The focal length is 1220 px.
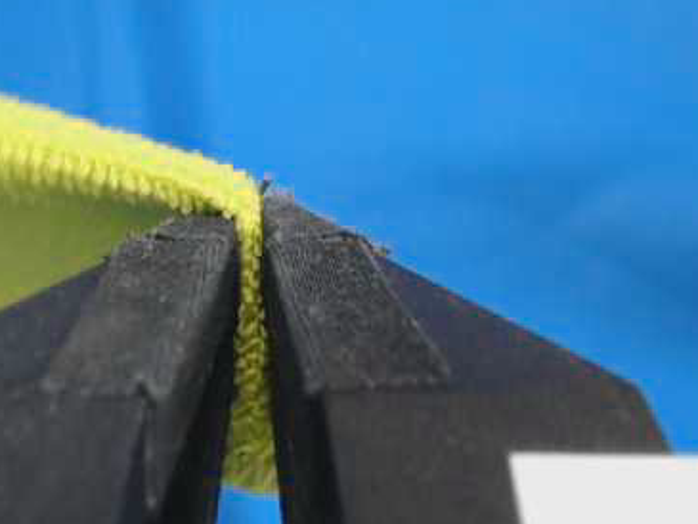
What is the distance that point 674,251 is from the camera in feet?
1.312

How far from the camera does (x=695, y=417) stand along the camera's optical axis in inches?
14.96

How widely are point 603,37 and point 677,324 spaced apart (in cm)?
10.5

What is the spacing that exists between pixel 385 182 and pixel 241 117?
0.168ft

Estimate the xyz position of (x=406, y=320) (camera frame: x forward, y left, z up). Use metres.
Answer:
(0.098, -0.005, -0.005)

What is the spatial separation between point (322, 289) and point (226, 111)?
29.6 centimetres

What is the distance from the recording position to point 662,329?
0.389m

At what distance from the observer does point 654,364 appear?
38.4 centimetres

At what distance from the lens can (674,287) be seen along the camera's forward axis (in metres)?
0.395

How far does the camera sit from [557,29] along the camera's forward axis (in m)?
0.425

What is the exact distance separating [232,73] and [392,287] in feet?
0.995

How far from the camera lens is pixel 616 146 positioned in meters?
0.412

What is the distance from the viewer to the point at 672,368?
38.5 centimetres

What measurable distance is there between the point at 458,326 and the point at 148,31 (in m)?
0.323

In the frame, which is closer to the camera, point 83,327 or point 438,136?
point 83,327

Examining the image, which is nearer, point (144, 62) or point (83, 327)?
point (83, 327)

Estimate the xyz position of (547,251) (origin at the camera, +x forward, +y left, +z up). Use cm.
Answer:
(39.3, -6.3, 0.4)

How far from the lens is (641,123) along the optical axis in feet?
1.366

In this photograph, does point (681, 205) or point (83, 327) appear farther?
point (681, 205)

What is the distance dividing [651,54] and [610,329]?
10.4 cm

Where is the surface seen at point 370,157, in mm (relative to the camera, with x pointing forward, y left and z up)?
(396, -7, 34)
